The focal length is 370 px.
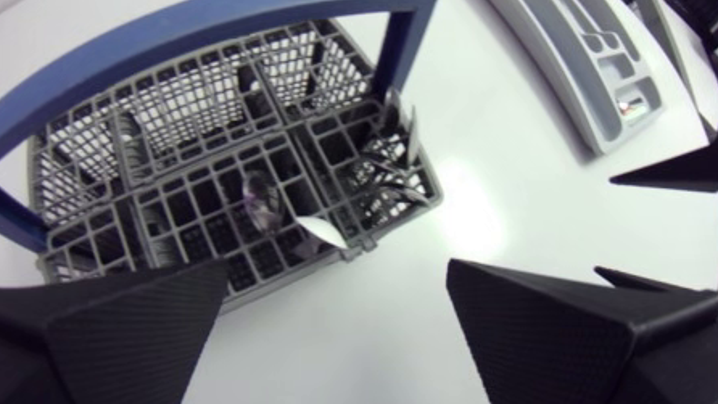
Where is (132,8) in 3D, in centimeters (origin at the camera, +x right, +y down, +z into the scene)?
(-26.4, -22.4, 32.3)

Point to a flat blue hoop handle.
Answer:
[161, 36]

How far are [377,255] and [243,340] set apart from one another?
0.130 meters

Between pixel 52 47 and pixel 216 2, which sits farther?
pixel 52 47

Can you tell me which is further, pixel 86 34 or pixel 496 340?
pixel 86 34

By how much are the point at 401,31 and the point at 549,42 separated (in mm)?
338

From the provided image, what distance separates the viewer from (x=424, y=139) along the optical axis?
34.9cm

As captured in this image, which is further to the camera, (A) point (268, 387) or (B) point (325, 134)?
(A) point (268, 387)

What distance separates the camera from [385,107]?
17.6 centimetres

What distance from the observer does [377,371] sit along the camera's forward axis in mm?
277

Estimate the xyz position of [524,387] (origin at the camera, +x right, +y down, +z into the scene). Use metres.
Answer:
(0.036, 0.041, 0.067)

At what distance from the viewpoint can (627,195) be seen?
0.401 meters

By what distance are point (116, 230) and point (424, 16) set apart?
7.08 inches

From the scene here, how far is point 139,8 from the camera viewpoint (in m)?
0.325

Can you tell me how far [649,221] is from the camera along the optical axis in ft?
1.319

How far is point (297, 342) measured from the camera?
0.888 feet

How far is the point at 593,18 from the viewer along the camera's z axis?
498 millimetres

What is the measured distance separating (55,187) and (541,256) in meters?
0.410
